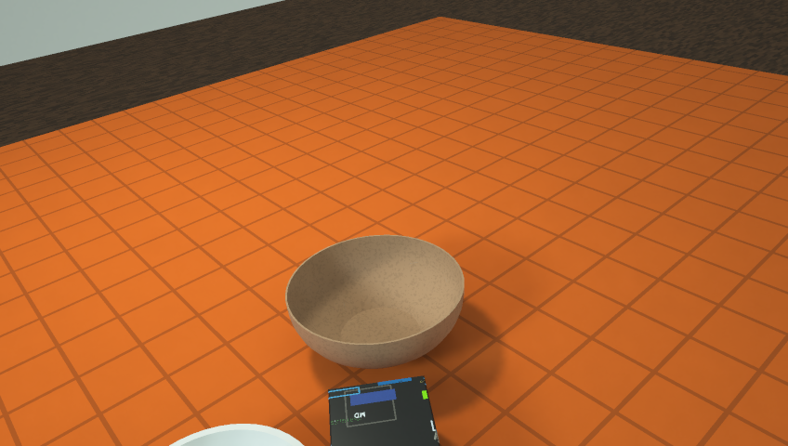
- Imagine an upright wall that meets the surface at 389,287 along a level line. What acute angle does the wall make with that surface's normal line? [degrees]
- approx. 38 deg
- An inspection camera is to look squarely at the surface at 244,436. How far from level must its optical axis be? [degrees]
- approx. 14 deg
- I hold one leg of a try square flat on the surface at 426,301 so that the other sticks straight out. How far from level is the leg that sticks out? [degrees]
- approx. 52 deg
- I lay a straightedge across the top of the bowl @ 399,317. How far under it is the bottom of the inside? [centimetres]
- approx. 4.5 cm
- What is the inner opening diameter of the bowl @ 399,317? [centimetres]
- approx. 11.9 cm
